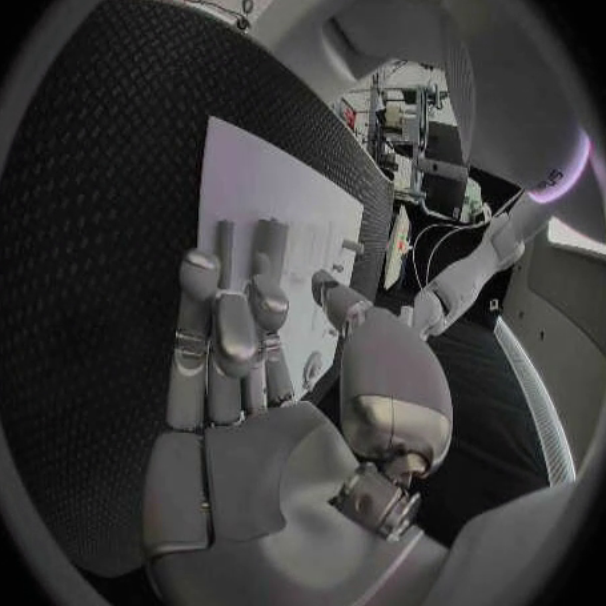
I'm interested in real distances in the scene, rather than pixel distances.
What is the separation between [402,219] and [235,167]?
5.249 feet

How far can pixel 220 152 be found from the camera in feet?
0.400

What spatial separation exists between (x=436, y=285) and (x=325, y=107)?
1.528ft

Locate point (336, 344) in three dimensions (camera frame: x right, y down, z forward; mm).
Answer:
(95, 94, 497)

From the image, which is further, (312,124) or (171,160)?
(312,124)

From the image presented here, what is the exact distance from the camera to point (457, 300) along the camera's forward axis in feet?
1.234

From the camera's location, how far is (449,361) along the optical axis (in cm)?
133.3

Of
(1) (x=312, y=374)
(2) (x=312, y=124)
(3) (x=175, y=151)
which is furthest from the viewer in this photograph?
(1) (x=312, y=374)

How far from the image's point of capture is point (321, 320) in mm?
369

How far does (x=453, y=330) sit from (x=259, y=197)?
2.443 meters

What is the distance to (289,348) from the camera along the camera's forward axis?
300mm

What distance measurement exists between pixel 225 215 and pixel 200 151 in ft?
0.170

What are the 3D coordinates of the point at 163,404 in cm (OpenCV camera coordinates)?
(-14.6, 8.6, 14.1)

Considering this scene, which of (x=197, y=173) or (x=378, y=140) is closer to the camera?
(x=197, y=173)

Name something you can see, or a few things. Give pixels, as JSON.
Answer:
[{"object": "black table", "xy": [88, 208]}]

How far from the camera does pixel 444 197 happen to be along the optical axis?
919 mm

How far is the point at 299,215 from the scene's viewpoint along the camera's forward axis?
0.742ft

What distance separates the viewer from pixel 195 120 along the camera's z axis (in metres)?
0.098
